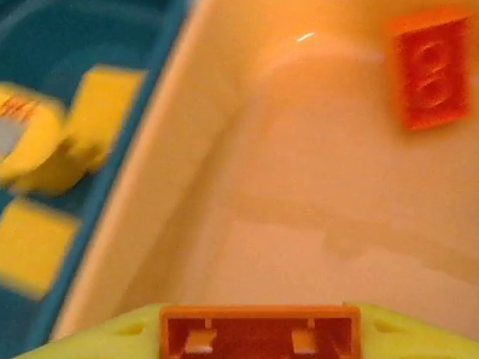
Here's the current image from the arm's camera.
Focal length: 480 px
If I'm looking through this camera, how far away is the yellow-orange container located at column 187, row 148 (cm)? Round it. The camera sees the yellow-orange container located at column 187, row 148 at a depth of 21 cm.
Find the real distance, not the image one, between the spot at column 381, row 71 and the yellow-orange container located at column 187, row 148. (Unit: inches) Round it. Straight-line distance, the spot at column 381, row 71 to the yellow-orange container located at column 187, row 148: 4 in.
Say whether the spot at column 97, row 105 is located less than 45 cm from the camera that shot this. yes
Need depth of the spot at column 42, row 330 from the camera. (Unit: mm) The estimated depth of the spot at column 42, row 330 from the camera is 162 mm.
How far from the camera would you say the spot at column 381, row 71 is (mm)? The spot at column 381, row 71 is at a depth of 232 mm.
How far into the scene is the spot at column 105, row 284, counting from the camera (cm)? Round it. The distance from the camera to the spot at column 105, row 284 is 17 cm.
